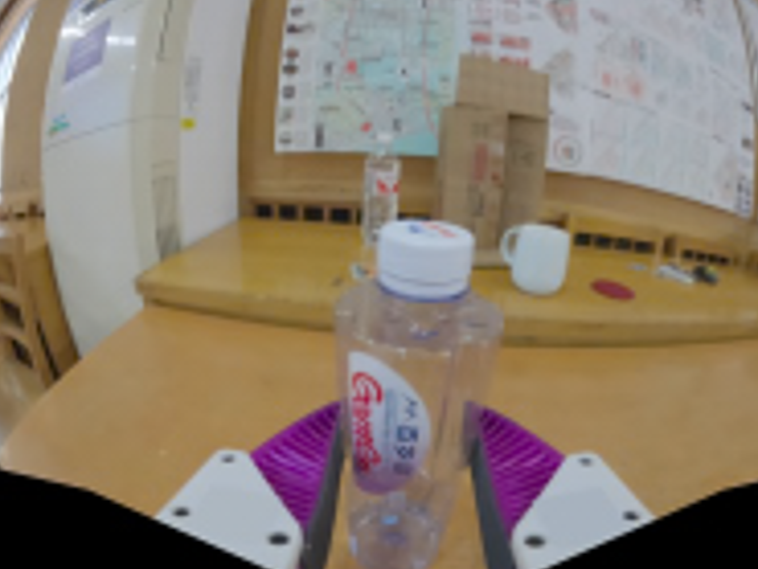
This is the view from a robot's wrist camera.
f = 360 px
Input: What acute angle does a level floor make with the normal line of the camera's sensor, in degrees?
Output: 23 degrees.
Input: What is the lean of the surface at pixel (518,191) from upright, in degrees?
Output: 1 degree.
